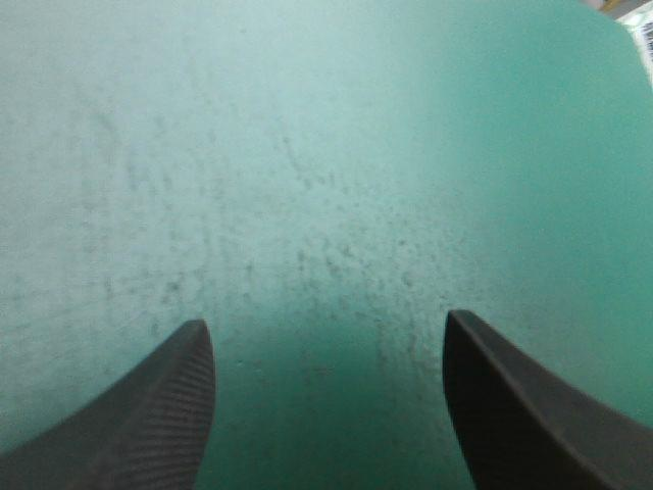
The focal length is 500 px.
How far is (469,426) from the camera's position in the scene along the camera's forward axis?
0.103 metres

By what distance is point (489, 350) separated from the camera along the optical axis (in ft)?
0.311

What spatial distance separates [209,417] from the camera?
0.114 m

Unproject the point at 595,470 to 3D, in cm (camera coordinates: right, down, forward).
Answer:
(3.2, 2.9, 5.9)

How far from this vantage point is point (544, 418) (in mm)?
73

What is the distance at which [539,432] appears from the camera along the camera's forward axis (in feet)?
0.235

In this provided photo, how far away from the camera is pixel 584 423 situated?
72 mm

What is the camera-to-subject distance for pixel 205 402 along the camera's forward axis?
110 millimetres

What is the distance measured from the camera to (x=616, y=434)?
0.225 ft

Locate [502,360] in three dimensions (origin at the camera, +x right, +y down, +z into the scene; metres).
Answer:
(0.032, 0.025, 0.091)

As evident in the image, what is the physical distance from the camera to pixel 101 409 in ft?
0.262

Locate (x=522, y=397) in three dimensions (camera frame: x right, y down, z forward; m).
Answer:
(0.031, 0.028, 0.079)

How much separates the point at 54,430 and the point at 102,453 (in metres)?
0.013
